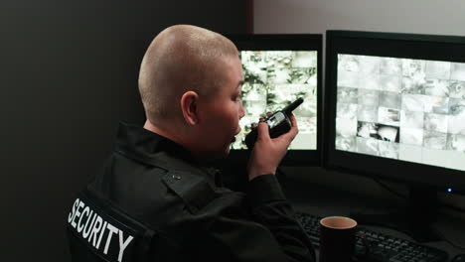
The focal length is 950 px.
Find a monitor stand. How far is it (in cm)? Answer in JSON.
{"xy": [409, 215], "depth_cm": 227.5}
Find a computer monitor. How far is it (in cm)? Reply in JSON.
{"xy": [282, 87], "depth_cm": 241.2}
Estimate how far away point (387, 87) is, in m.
2.226
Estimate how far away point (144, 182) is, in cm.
175.0
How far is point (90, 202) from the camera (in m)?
1.844
